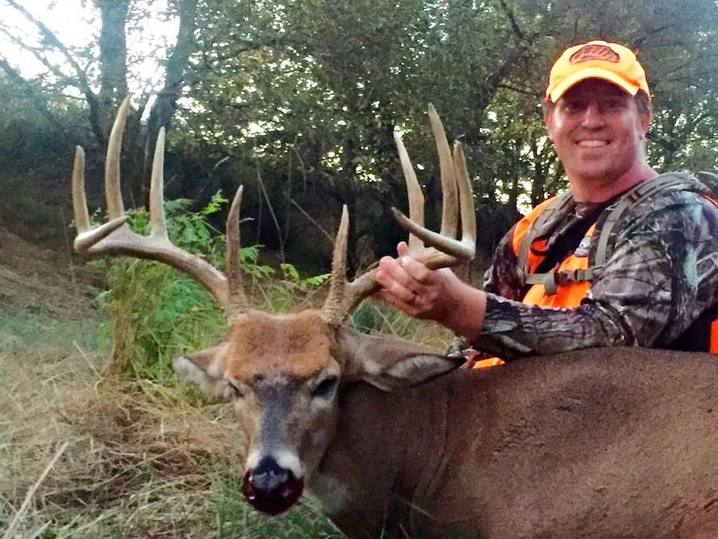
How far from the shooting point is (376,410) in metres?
3.42

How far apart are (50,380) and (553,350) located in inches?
136

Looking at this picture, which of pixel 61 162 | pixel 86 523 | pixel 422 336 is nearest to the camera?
pixel 86 523

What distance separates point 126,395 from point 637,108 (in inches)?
119

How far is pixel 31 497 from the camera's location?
3710 millimetres

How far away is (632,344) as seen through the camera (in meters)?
3.28

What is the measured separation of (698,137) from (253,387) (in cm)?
959

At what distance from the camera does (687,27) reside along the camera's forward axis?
1057cm

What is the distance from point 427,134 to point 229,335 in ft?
23.2

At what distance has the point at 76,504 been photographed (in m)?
3.95

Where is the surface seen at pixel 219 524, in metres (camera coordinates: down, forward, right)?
(0.97, 3.58, -0.53)

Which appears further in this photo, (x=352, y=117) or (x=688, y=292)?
(x=352, y=117)

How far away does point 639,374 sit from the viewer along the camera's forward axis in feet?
10.4

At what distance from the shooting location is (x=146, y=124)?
11.1 m

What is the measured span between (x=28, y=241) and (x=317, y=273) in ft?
13.8

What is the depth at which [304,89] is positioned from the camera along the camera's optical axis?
10158 mm

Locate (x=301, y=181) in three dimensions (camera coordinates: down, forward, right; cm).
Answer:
(-110, 1172, -72)

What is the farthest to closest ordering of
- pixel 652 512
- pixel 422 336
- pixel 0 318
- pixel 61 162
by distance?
pixel 61 162
pixel 0 318
pixel 422 336
pixel 652 512

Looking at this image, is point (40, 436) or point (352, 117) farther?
point (352, 117)

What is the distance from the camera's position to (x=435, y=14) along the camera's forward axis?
10.00 m

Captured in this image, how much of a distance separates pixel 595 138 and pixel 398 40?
626 cm

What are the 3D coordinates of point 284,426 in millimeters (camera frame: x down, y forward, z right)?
(507, 3049, -241)

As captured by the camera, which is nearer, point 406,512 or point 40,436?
point 406,512
